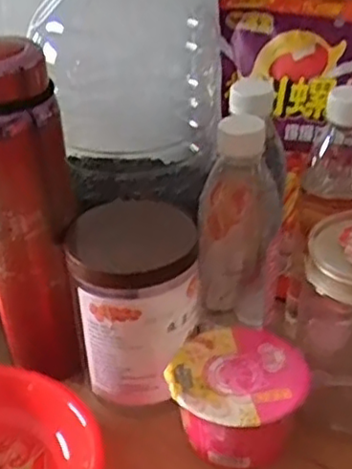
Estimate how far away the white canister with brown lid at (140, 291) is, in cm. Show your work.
Edges: (132, 199), (132, 407)
Actual span ~ 16.5 cm
Span in the image = 407 - 199 = 208 px
Focal length ~ 680 px
Depth = focal length * actual span / span in the image = 680 * 16.5 / 208 = 53.9 cm
